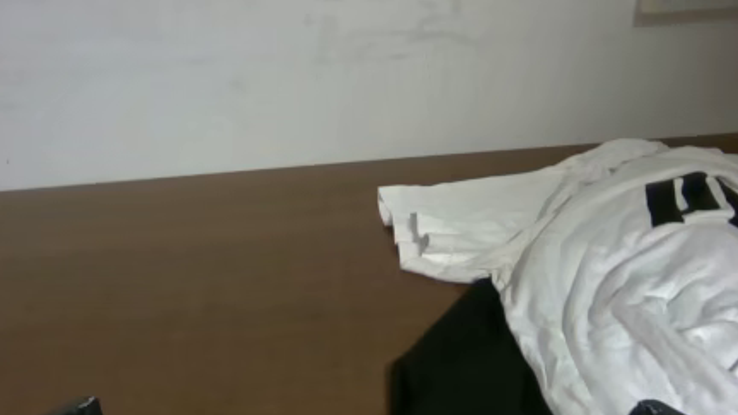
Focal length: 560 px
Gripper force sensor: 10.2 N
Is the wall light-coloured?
Yes, the wall is a pale whitish colour.
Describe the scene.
A brown wooden surface stands against a pale, slightly marked wall. Crumpled white fabric with a black-and-white patterned patch lies on the right, next to some black fabric. Small dark tips, probably the gripper's, show at the bottom edge.
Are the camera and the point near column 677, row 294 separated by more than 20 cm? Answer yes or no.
Yes
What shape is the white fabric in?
Irregular and crumpled
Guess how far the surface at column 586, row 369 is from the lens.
Roughly 29.3 cm
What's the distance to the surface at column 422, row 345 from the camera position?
Roughly 34.7 cm
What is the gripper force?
The gripper force is 10.2 N.
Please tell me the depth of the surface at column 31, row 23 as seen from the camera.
Roughly 53.6 cm
